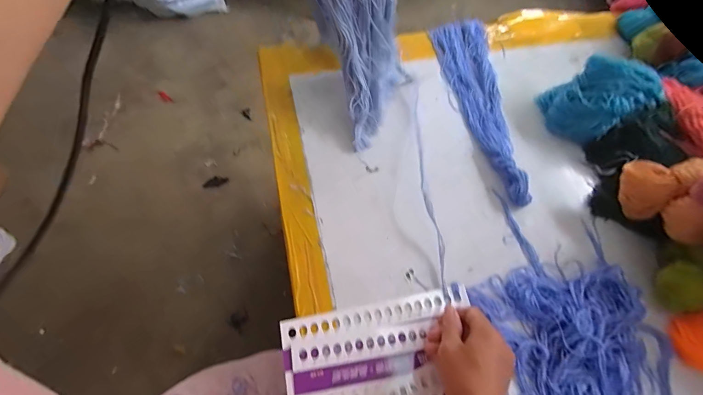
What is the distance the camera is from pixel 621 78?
504 mm

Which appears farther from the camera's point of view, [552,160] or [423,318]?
[552,160]

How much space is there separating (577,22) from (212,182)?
120.5cm

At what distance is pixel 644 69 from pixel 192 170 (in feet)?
4.417

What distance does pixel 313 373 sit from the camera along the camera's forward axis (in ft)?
1.229

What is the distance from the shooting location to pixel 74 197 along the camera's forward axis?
1.180 metres

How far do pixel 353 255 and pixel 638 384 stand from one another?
383mm

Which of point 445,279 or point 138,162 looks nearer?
point 445,279

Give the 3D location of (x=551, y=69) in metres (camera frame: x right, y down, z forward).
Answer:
(0.402, -0.257, 0.650)

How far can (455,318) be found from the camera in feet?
1.229

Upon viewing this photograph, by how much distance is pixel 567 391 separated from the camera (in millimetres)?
372

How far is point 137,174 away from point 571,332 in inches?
55.71

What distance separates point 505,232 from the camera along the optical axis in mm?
476

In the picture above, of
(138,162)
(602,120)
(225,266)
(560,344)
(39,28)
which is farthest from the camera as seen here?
(138,162)

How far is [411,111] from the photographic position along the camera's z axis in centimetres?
57.3

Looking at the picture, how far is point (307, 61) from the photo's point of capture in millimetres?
603

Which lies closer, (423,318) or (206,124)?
(423,318)

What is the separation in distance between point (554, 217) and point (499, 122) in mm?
181

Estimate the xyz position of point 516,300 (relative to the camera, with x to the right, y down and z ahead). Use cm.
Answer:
(21.5, 13.3, 42.1)

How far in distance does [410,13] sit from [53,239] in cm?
183.1

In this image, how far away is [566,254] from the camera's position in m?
0.468

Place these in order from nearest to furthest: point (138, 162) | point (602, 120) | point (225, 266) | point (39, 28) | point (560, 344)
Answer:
point (39, 28) → point (560, 344) → point (602, 120) → point (225, 266) → point (138, 162)

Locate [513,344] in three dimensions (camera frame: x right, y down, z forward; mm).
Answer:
(199, 181, 399)
